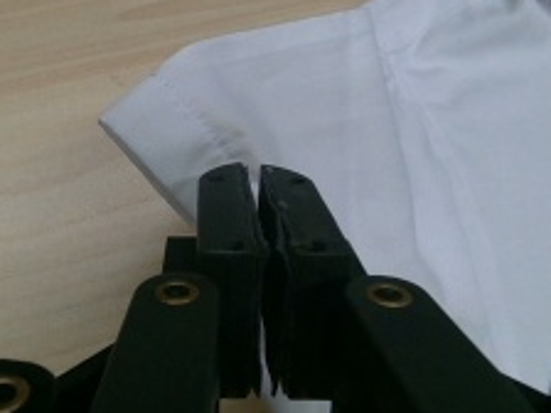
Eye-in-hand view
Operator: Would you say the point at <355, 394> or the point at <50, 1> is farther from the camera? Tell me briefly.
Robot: Farther: the point at <50, 1>
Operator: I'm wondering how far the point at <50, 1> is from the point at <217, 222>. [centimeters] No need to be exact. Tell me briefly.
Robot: It comes to 14 cm.
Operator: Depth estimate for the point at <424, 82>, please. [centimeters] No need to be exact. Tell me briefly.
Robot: Roughly 20 cm.
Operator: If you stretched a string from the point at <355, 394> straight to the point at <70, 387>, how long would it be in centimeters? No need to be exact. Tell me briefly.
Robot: Estimated: 4 cm.
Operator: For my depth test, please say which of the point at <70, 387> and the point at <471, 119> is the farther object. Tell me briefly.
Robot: The more distant is the point at <471, 119>.
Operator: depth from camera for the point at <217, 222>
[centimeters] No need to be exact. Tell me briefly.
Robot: Its depth is about 9 cm.
